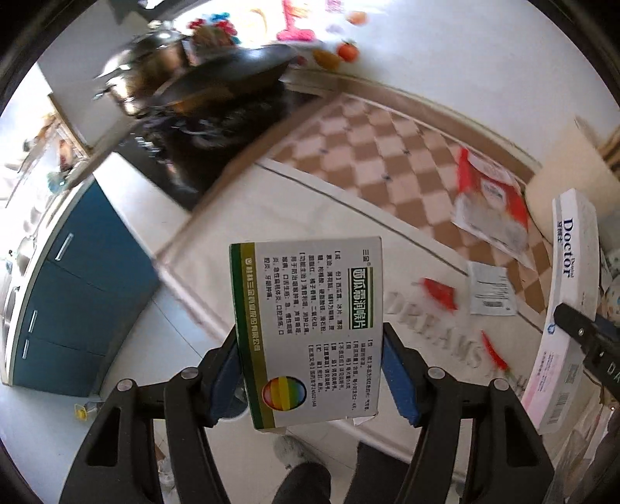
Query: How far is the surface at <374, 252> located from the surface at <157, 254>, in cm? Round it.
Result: 37
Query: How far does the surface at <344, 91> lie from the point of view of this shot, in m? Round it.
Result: 0.45
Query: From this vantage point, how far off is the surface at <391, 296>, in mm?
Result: 255
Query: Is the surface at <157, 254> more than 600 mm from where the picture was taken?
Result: Nope.
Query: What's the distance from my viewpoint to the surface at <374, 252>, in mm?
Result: 98
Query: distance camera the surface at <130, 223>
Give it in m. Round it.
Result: 0.40
